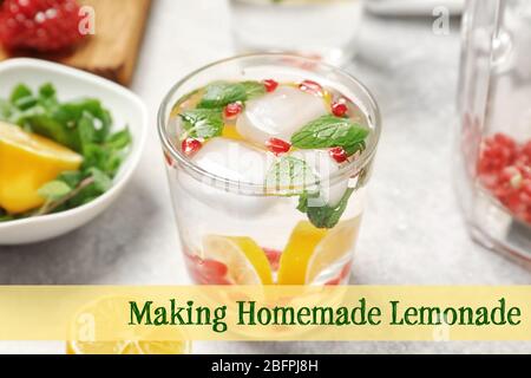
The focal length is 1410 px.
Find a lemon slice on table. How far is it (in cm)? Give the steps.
Position in the image: (123, 346)
Endpoints: (72, 323), (189, 351)
Apparent span = √((189 − 72)² + (351 − 323)²) = 120 px
Real span ≈ 4.8 cm
Depth = focal length × real span ÷ apparent span = 1410 × 4.8 ÷ 120 = 56.4 cm
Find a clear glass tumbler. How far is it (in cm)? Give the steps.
Position in the image: (264, 210)
Endpoints: (264, 54), (264, 284)
Apparent span = 284 − 54 = 230 px
Real span ≈ 8.8 cm
Depth = focal length × real span ÷ apparent span = 1410 × 8.8 ÷ 230 = 53.9 cm
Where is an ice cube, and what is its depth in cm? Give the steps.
Position in the image: (233, 170)
Endpoints: (179, 171), (273, 199)
Apparent span = √((273 − 179)² + (199 − 171)²) = 98 px
Real span ≈ 3.7 cm
Depth = focal length × real span ÷ apparent span = 1410 × 3.7 ÷ 98 = 53.2 cm
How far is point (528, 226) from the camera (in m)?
0.60
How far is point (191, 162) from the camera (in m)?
0.53
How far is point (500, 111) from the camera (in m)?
0.63
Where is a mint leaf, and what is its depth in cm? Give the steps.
Position in the image: (330, 134)
Endpoints: (292, 137), (368, 131)
Apparent span = √((368 − 292)² + (137 − 131)²) = 76 px
Real span ≈ 2.9 cm
Depth = focal length × real span ÷ apparent span = 1410 × 2.9 ÷ 76 = 53.8 cm
